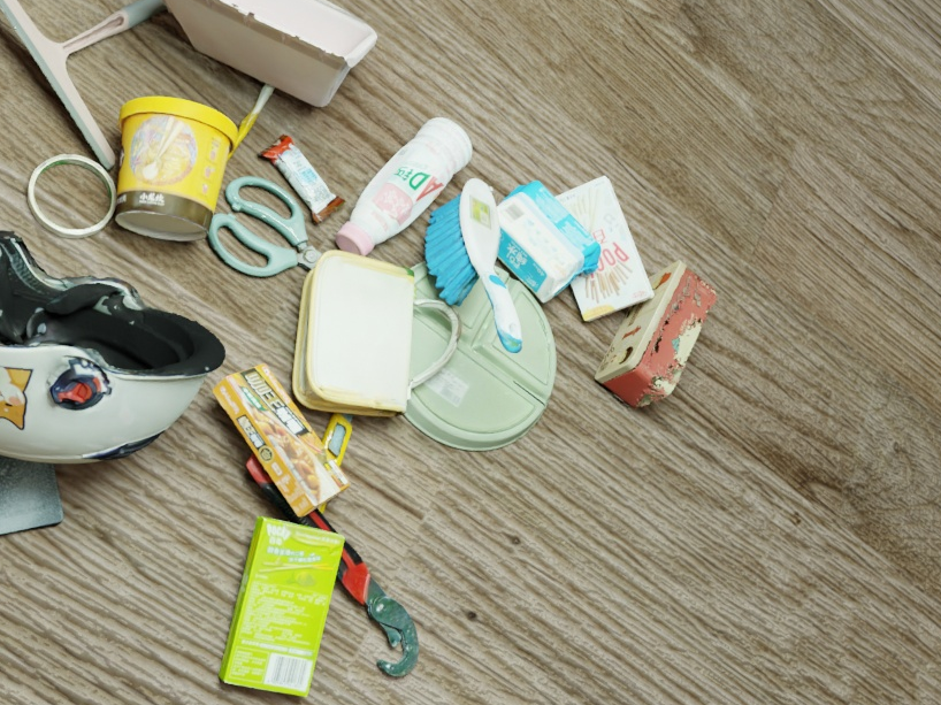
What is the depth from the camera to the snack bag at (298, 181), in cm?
116.2
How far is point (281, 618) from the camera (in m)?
0.997
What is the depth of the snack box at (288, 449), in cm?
104.3
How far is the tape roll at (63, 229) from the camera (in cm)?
105.8
